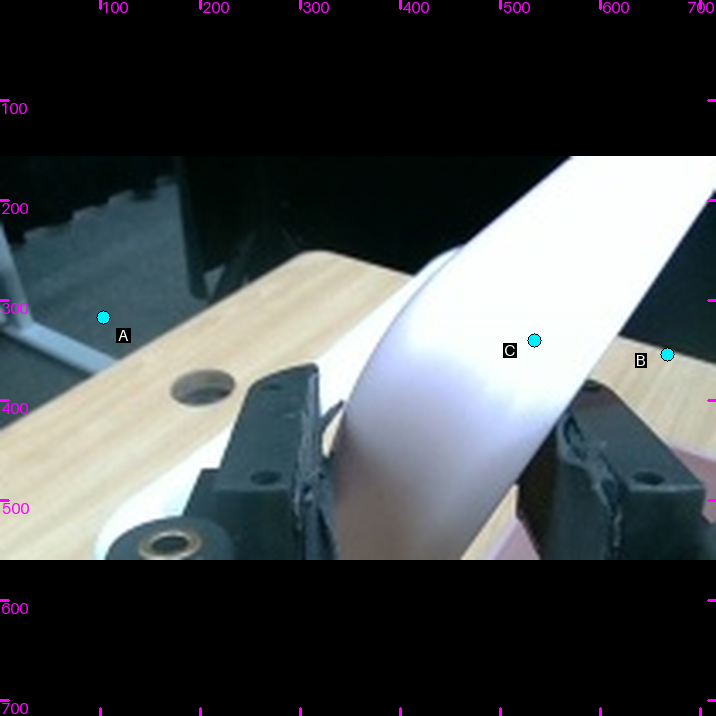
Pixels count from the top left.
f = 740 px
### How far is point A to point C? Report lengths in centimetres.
About 197 cm.

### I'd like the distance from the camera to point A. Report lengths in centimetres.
About 193 cm.

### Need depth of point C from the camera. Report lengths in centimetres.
About 9 cm.

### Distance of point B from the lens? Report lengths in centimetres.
About 59 cm.

